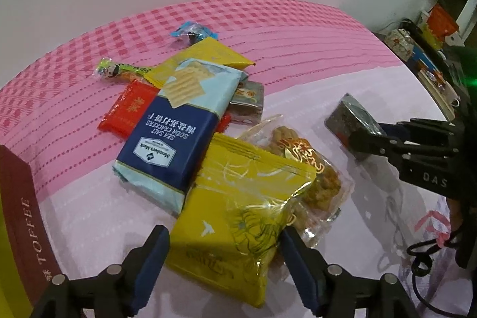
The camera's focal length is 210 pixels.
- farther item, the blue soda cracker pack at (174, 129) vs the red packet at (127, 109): The red packet
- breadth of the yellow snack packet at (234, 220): 6.0 cm
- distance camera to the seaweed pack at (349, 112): 15.9 cm
